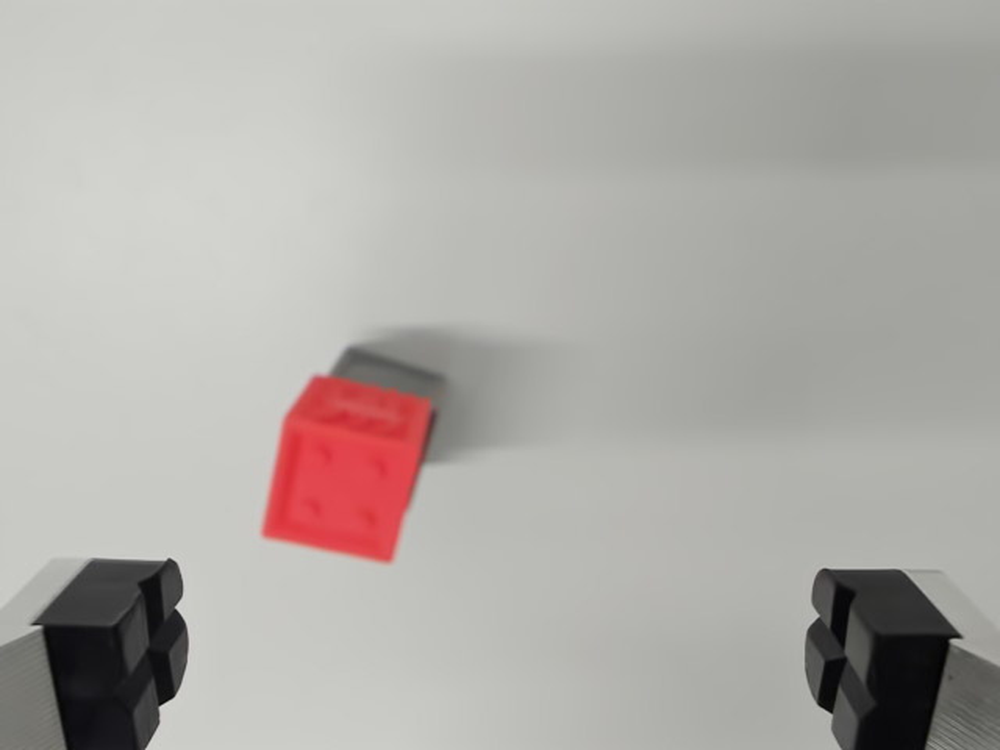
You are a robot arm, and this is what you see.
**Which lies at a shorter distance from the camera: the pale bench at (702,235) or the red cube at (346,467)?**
the red cube

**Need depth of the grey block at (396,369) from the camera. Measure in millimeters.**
406 millimeters

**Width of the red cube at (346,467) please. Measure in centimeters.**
5.5 centimeters

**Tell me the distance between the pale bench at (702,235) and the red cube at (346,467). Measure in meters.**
0.208 meters

